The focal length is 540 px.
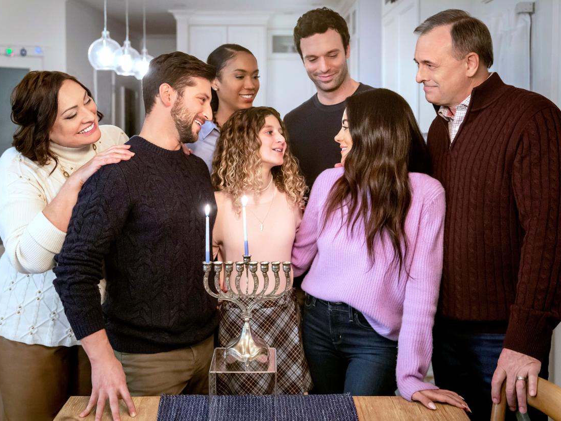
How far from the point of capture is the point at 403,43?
3897 mm

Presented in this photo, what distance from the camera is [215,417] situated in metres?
1.21

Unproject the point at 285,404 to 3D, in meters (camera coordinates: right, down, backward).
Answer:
(0.01, 0.46, -1.26)

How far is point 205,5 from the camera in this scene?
294 inches

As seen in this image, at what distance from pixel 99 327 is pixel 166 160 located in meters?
0.52

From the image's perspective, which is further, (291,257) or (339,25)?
(339,25)

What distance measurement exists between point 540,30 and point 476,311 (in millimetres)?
1378

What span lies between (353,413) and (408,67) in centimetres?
307

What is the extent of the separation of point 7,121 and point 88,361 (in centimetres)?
504

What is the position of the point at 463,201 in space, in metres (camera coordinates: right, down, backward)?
(0.53, -0.03, -1.59)

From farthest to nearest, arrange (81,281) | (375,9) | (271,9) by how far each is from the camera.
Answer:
1. (271,9)
2. (375,9)
3. (81,281)

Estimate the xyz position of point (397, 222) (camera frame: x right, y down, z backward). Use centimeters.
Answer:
(34, 3, -156)

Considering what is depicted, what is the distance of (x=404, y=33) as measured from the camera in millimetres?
3840

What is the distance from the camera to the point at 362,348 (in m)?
1.61

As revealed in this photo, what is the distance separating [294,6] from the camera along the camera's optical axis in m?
7.46

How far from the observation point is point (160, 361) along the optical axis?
152 centimetres

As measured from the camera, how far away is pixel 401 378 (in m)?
1.44

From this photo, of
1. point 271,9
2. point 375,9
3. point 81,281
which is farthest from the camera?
point 271,9

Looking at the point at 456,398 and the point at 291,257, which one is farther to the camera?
the point at 291,257

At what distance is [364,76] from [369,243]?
4.51 meters

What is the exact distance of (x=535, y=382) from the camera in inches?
52.1

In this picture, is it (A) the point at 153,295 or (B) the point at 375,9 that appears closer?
(A) the point at 153,295

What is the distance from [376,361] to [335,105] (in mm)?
1249
